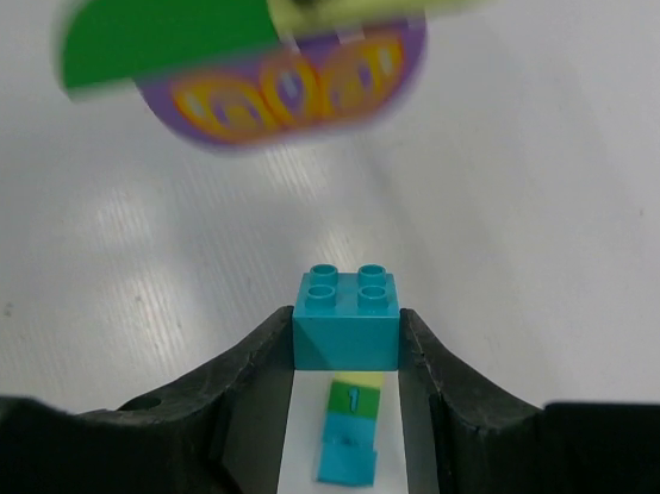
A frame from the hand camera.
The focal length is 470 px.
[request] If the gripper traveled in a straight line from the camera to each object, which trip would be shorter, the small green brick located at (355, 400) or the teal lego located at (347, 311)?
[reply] the teal lego
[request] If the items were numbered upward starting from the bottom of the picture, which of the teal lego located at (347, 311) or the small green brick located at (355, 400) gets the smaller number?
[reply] the small green brick
